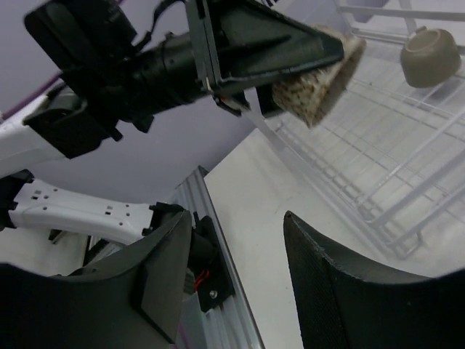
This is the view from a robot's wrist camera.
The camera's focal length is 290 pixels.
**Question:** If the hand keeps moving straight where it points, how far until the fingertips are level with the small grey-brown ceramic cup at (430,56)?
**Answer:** Approx. 10.4 in.

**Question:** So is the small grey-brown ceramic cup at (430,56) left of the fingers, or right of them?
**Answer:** Right.

